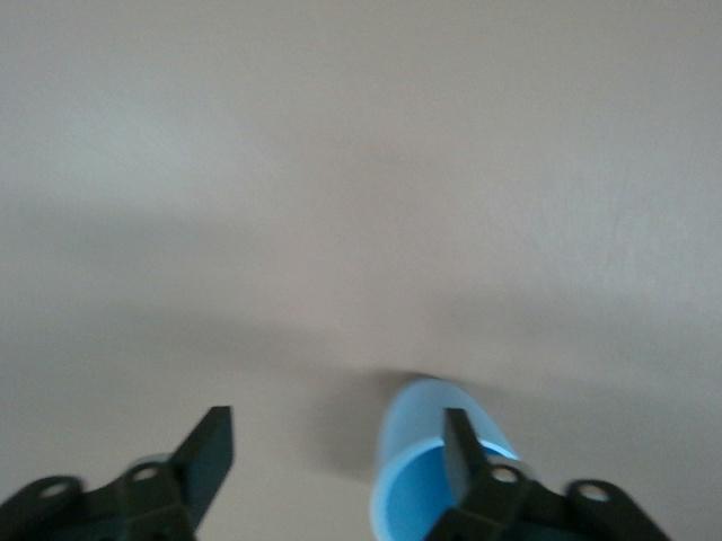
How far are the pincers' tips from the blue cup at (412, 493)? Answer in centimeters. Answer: That's about 9.5 cm.
